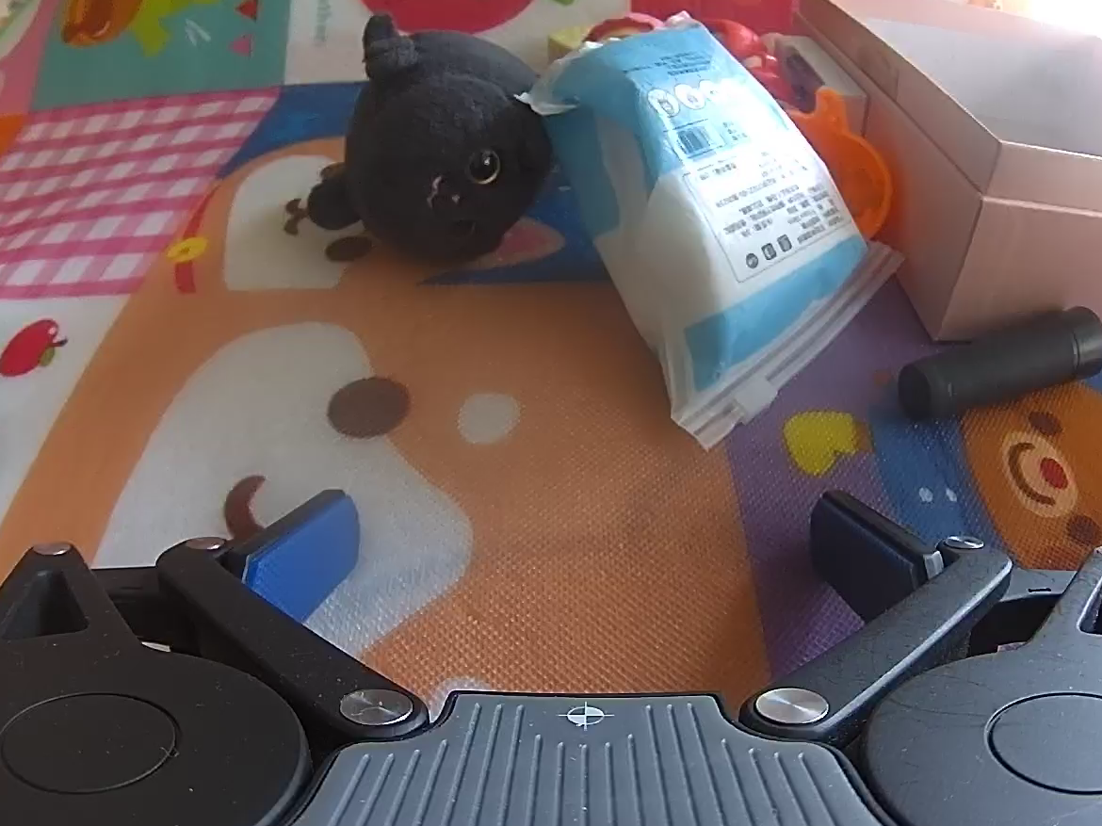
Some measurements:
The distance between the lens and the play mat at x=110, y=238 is 253 millimetres.
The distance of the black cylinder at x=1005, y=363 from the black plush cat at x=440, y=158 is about 171 millimetres.
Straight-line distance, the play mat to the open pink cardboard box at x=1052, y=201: 351 millimetres.
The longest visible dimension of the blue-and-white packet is 111 millimetres.
